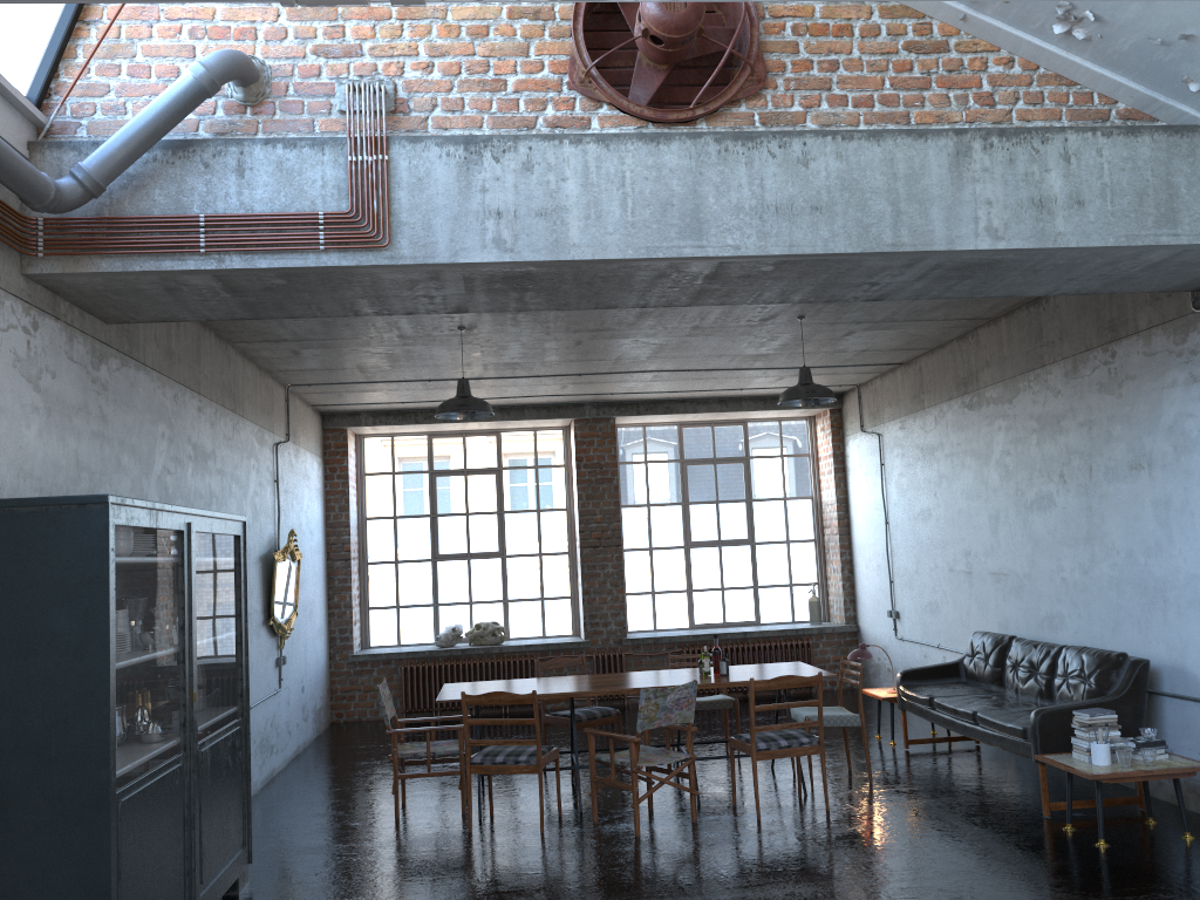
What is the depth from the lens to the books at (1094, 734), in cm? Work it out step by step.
Edges: (1074, 734), (1121, 735)
True size across the line of sight ≈ 30.7 cm
Size in the image = √((1121 − 1074)² + (735 − 734)²) = 47 px
Focal length ≈ 1040 px
Distance = focal length × true size ÷ size in the image = 1040 × 30.7 ÷ 47 = 679.3 cm
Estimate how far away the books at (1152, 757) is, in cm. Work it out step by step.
Edges: (1132, 755), (1169, 757)
True size across the line of sight ≈ 24.0 cm
Size in the image = √((1169 − 1132)² + (757 − 755)²) = 37 px
Distance = focal length × true size ÷ size in the image = 1040 × 24.0 ÷ 37 = 674.6 cm
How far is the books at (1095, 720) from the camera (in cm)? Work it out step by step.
Edges: (1072, 721), (1118, 719)
True size across the line of sight ≈ 29.4 cm
Size in the image = √((1118 − 1072)² + (721 − 719)²) = 46 px
Distance = focal length × true size ÷ size in the image = 1040 × 29.4 ÷ 46 = 664.7 cm
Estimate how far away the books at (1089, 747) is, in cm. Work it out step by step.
Edges: (1071, 747), (1114, 750)
True size across the line of sight ≈ 27.8 cm
Size in the image = √((1114 − 1071)² + (750 − 747)²) = 43 px
Distance = focal length × true size ÷ size in the image = 1040 × 27.8 ÷ 43 = 672.4 cm
